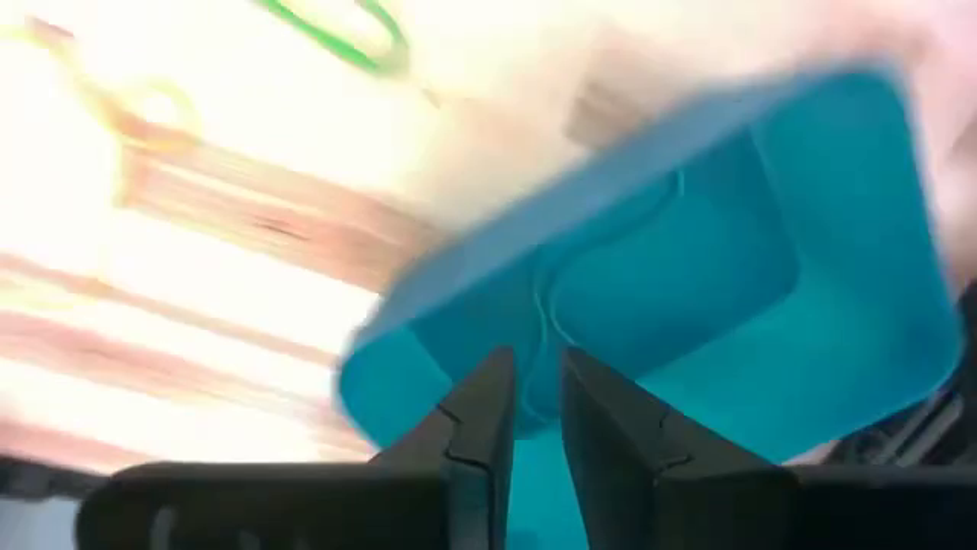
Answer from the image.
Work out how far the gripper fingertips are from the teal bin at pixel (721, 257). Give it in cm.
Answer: 14.6 centimetres
